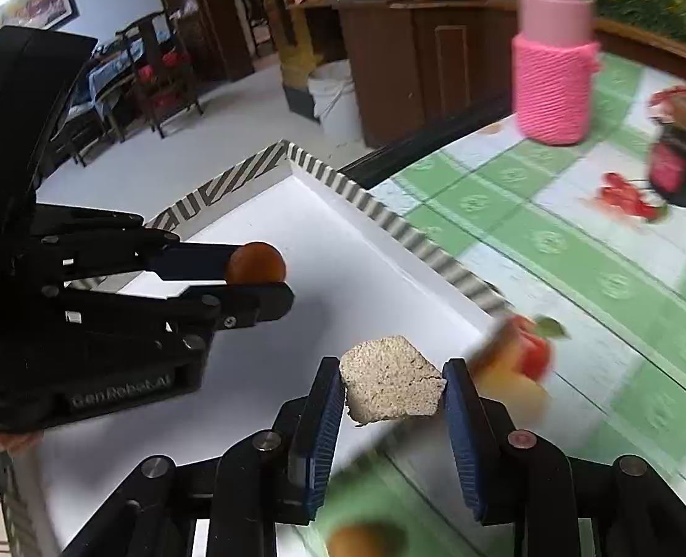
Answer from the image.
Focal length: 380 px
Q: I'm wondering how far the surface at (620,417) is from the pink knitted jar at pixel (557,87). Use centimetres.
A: 26.6 centimeters
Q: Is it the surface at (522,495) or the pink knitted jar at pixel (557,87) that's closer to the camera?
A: the surface at (522,495)
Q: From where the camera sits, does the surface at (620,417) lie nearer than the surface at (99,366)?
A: no
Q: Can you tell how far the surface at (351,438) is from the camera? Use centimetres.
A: 17.8 centimeters
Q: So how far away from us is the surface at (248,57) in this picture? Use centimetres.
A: 324.5 centimeters
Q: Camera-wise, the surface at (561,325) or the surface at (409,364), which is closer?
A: the surface at (409,364)
